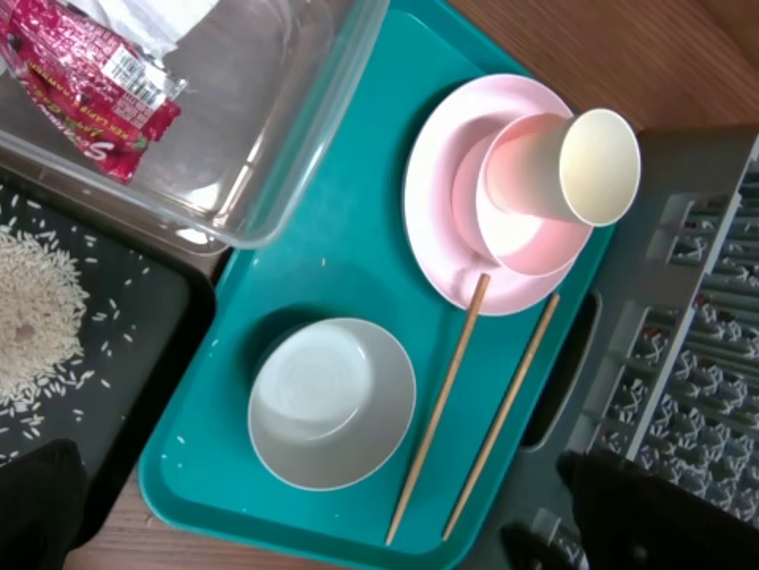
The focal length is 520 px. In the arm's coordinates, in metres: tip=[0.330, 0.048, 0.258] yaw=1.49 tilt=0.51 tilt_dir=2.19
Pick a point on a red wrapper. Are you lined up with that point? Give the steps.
Red wrapper: at (103, 94)
Spot straight below the gripper: (172, 286)
Offset right in the image ≈ -0.037 m
Offset up in the image ≈ 0.107 m
Image right, in the arm's axes = (cos(yaw), sin(yaw)) = (cos(1.49), sin(1.49)) = (0.081, 0.997)
Image up, in the arm's axes = (-sin(yaw), cos(yaw)) = (-0.997, 0.081)
Move = offset right × image right + offset up × image up = -0.037 × (0.081, 0.997) + 0.107 × (-0.997, 0.081) = (-0.110, -0.028) m
Goal = tip + move = (0.330, 0.048) + (-0.110, -0.028) = (0.220, 0.020) m
Distance to move = √((-0.110)² + (-0.028)²) = 0.114 m
Lined up (within 0.02 m)? 0.114 ≥ 0.02, so no
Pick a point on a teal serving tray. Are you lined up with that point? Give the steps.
Teal serving tray: at (339, 269)
Spot straight below the gripper: (172, 286)
Offset right in the image ≈ 0.118 m
Offset up in the image ≈ 0.008 m
Image right, in the arm's axes = (cos(yaw), sin(yaw)) = (cos(1.49), sin(1.49)) = (0.081, 0.997)
Image up, in the arm's axes = (-sin(yaw), cos(yaw)) = (-0.997, 0.081)
Move = offset right × image right + offset up × image up = 0.118 × (0.081, 0.997) + 0.008 × (-0.997, 0.081) = (0.002, 0.118) m
Goal = tip + move = (0.330, 0.048) + (0.002, 0.118) = (0.332, 0.166) m
Distance to move = √(0.002² + 0.118²) = 0.118 m
Lined up (within 0.02 m)? 0.118 ≥ 0.02, so no
